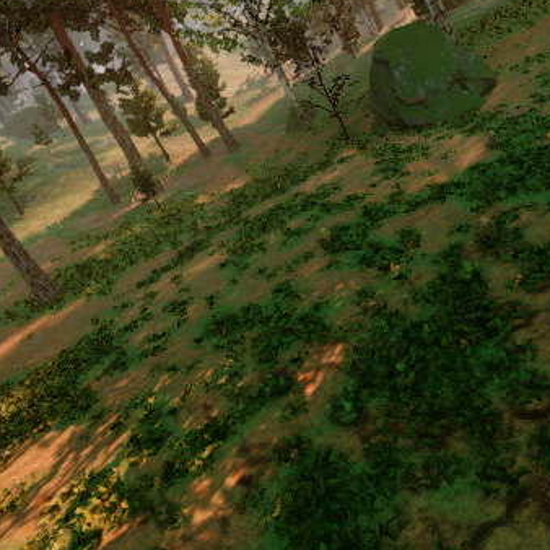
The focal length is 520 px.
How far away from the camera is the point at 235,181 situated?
126 ft

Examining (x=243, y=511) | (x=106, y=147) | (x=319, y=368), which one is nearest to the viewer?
(x=243, y=511)

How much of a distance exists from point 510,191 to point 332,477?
38.0 feet

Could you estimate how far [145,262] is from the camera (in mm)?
29672

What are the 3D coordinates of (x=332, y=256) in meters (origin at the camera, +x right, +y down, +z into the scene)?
(2.15, -0.69, 18.76)

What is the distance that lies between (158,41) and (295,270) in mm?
62872

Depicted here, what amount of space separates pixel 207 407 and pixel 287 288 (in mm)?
5423

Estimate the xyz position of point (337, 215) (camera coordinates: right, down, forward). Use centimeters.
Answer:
(272, -254, 2193)

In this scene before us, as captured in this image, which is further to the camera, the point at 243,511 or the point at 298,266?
the point at 298,266

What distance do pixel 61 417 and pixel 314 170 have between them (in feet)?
62.9

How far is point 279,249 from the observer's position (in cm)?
2160

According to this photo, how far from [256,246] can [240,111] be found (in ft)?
142

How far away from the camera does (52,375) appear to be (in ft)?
70.4

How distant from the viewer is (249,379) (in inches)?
570

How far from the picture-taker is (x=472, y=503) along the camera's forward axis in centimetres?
844

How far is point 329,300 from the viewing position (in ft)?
53.1

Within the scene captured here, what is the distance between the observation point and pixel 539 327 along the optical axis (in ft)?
36.2

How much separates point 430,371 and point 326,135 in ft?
88.3

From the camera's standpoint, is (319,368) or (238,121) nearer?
(319,368)

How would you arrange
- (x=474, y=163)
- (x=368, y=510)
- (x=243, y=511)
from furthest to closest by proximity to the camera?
(x=474, y=163) → (x=243, y=511) → (x=368, y=510)

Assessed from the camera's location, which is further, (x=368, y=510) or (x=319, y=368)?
(x=319, y=368)

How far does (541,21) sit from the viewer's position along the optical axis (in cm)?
2935

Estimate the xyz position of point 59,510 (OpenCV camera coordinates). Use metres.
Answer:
(-5.28, 5.81, 13.40)
